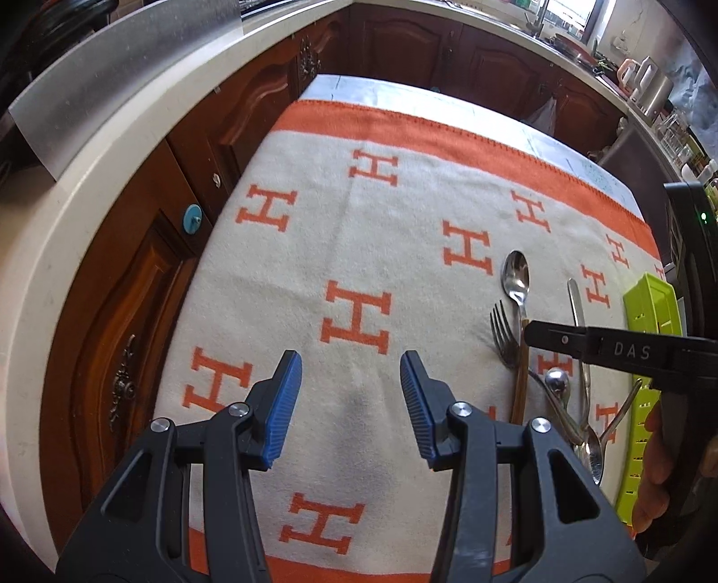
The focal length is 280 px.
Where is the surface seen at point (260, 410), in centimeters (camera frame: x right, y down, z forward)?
(-2.9, 4.1, 7.9)

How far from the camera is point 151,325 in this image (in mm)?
251

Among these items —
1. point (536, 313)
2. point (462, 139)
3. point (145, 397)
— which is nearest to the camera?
point (536, 313)

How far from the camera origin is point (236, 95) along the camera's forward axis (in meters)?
0.281

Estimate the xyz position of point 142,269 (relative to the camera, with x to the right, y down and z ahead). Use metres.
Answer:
(-0.216, -0.013, 0.226)

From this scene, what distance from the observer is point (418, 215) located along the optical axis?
227 mm

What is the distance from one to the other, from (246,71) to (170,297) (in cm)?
31.0

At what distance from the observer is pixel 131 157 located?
149mm

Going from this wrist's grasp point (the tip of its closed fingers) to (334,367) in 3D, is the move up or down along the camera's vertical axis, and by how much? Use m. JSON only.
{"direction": "down", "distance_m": 0.020}

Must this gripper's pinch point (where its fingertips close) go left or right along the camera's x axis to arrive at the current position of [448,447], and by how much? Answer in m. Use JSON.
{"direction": "right", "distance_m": 0.028}

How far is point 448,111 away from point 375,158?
0.175 meters

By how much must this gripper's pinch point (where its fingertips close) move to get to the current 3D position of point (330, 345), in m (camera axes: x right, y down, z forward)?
(-0.014, 0.007, 0.048)

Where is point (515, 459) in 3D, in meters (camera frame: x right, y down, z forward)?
(0.051, 0.055, 0.062)

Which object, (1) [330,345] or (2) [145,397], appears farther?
(2) [145,397]

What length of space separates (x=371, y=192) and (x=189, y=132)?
208 millimetres

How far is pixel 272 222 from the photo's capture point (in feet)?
0.704

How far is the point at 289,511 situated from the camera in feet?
0.425

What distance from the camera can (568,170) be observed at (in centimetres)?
30.4

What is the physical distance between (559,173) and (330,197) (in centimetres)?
32.7

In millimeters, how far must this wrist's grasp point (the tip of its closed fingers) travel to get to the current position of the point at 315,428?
66

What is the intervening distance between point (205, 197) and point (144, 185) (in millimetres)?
115

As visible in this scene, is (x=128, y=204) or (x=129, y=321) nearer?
(x=128, y=204)

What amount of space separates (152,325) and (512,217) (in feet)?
1.320

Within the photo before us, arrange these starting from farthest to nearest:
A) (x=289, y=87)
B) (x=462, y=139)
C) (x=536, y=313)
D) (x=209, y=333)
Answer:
(x=289, y=87) > (x=462, y=139) > (x=536, y=313) > (x=209, y=333)

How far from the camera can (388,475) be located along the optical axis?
0.145 metres

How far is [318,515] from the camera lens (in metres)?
0.130
